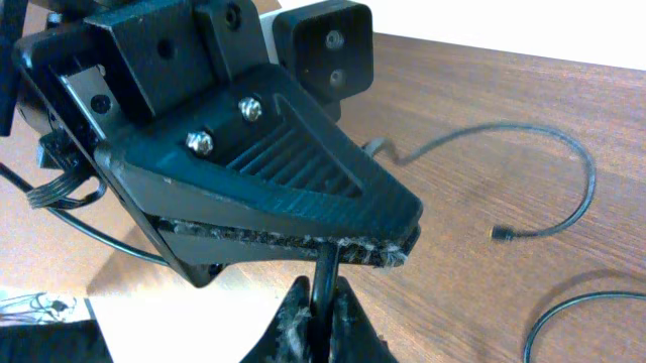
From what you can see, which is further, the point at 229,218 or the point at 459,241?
the point at 459,241

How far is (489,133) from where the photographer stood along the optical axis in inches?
18.00

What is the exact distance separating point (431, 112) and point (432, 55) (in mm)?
123

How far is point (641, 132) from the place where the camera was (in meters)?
0.373

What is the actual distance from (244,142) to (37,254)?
2.564 ft

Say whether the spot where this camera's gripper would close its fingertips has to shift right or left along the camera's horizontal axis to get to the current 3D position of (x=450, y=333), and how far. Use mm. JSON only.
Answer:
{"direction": "right", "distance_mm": 149}

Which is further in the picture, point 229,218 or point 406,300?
point 406,300

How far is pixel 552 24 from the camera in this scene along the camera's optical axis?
1.383 feet

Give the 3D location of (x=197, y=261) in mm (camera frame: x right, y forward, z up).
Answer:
(-43, 113, -28)

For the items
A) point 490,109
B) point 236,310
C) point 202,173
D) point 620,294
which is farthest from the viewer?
point 236,310

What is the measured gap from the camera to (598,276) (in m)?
0.333

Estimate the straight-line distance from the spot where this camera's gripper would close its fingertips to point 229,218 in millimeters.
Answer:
36

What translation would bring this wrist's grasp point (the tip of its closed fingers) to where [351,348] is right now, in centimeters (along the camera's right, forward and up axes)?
(0.6, -3.7, 0.5)

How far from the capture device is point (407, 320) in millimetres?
398

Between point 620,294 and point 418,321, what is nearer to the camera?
point 620,294

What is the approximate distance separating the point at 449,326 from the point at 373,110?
1.172 ft

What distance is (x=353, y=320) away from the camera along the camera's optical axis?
0.220 ft

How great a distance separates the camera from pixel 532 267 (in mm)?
363

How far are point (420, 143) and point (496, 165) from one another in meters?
0.112

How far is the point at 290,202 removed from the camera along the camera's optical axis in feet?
0.260

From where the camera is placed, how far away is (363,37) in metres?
0.157

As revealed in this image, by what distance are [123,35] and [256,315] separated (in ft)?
1.582

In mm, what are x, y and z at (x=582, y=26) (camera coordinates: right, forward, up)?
(325, 401, 190)

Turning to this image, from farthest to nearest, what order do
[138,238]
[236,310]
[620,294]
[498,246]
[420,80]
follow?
[138,238] → [420,80] → [236,310] → [498,246] → [620,294]

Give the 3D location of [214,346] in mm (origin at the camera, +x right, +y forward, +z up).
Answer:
(-164, 506, -259)

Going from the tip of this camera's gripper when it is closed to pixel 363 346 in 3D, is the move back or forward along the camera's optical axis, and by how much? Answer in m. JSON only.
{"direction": "back", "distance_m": 0.037}

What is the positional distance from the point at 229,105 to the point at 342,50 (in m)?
0.080
